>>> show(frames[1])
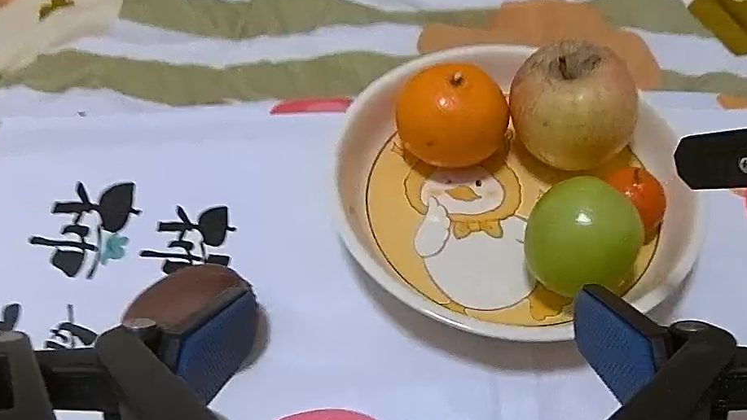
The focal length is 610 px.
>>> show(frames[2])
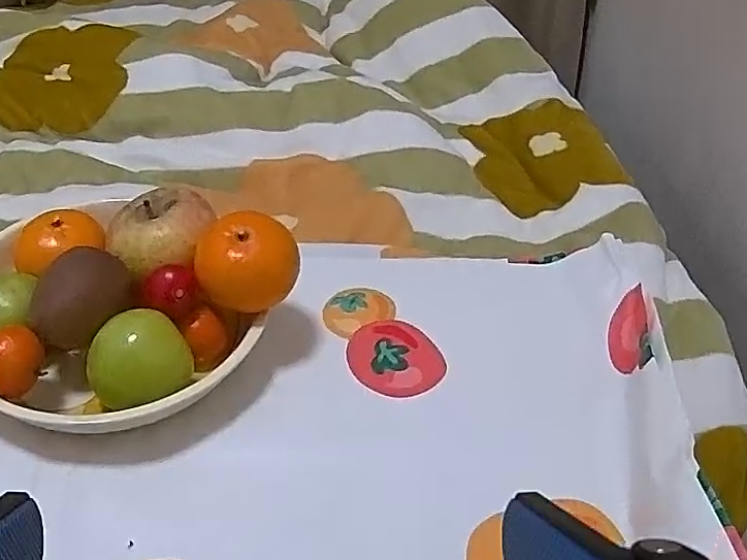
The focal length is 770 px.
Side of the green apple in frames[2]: left.
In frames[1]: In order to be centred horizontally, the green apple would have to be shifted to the left.
